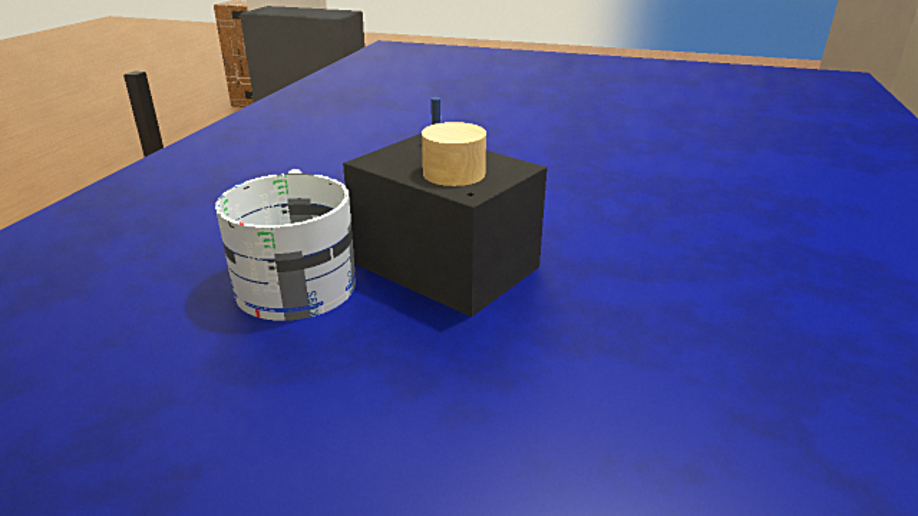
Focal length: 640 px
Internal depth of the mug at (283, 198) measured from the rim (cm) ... 5
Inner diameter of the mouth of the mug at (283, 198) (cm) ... 7
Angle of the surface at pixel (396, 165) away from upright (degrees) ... 90
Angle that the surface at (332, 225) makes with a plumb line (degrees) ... 0
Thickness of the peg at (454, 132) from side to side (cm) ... 4
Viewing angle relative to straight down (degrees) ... 60
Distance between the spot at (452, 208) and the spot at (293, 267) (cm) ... 9
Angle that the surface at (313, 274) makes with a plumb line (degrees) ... 0
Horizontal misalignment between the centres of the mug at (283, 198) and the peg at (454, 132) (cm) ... 10
